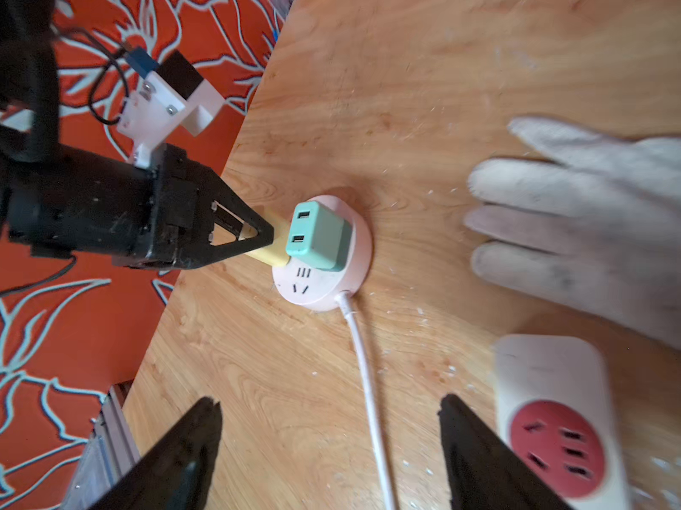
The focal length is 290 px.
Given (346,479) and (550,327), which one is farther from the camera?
(346,479)

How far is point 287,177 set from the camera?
36.7cm

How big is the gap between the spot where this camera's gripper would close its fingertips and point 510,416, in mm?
111

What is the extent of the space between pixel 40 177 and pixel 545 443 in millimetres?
284

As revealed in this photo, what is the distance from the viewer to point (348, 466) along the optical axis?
22.1 centimetres

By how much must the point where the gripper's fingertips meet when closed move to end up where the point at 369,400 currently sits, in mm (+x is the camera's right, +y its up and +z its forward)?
(25, -55, 125)

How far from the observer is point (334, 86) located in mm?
366

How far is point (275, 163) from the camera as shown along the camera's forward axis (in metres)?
0.39

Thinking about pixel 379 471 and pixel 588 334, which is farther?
pixel 379 471

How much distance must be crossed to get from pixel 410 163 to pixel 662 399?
20.8cm

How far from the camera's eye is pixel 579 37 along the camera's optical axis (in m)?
0.21

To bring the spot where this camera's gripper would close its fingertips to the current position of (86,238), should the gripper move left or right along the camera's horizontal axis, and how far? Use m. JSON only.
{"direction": "left", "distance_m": 0.148}

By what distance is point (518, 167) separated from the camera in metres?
0.20

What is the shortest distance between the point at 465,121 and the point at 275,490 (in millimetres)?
338

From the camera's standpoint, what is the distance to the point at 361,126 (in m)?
0.32

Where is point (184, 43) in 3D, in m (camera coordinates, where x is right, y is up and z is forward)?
(-0.252, 0.319, 0.442)

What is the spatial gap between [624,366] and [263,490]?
0.28 m

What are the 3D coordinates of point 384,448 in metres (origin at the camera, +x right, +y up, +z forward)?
(0.031, -0.130, 0.211)

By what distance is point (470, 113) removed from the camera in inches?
9.73

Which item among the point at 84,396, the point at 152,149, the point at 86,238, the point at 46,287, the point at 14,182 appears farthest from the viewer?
the point at 84,396

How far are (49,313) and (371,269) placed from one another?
478 millimetres

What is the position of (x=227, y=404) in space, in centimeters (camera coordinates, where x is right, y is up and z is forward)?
(-12.4, -15.2, 31.0)

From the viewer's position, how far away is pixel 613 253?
16.3cm

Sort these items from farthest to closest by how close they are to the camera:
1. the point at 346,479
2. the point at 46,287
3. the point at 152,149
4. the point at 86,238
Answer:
the point at 46,287 → the point at 346,479 → the point at 152,149 → the point at 86,238

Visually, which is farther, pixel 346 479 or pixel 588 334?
pixel 346 479

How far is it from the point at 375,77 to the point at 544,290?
0.887 feet

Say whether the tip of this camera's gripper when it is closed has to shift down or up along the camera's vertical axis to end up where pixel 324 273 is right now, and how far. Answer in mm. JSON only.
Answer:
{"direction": "up", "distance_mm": 34}
